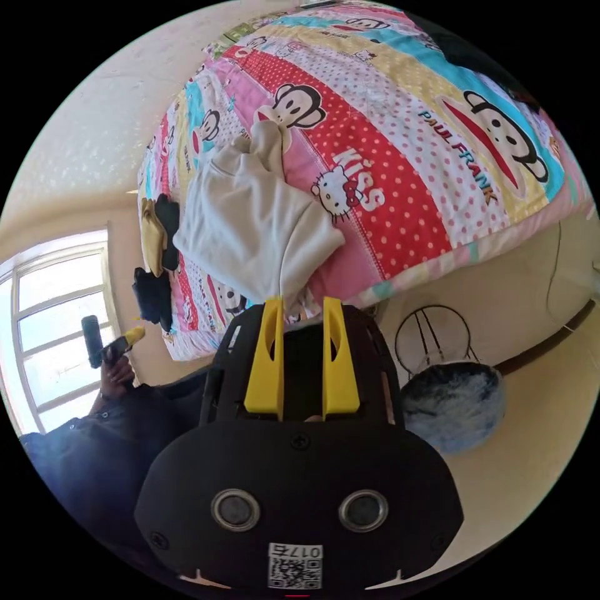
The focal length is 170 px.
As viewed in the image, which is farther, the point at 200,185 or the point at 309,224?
the point at 200,185

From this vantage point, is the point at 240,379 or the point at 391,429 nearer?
the point at 391,429

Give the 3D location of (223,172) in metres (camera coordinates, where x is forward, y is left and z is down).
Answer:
(0.297, 0.169, -0.298)

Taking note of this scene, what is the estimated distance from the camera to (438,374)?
0.331 m

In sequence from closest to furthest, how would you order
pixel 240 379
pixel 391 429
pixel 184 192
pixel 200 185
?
pixel 391 429 → pixel 240 379 → pixel 200 185 → pixel 184 192

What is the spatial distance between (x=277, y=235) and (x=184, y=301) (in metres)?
0.589

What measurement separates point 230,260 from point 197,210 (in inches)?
8.48

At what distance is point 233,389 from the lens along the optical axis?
0.214 ft

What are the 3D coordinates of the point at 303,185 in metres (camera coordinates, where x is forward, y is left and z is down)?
(0.269, -0.006, -0.218)

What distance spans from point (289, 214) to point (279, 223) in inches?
0.88

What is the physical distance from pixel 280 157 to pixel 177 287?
664mm

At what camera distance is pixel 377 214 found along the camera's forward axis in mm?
216

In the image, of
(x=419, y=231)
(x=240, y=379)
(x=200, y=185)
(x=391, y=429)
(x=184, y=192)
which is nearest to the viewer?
(x=391, y=429)

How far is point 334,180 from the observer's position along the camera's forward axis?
235mm

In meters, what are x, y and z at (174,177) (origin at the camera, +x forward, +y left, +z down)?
(0.518, 0.548, -0.567)

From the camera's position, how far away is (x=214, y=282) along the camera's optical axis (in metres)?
0.465

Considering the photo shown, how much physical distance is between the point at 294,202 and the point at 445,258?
0.821 feet

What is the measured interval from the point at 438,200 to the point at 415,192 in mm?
35

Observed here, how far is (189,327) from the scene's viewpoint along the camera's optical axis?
0.630 metres

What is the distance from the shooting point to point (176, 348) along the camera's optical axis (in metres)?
0.838

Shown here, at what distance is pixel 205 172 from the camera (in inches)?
12.46

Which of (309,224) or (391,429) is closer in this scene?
(391,429)

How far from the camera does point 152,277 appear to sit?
656 mm
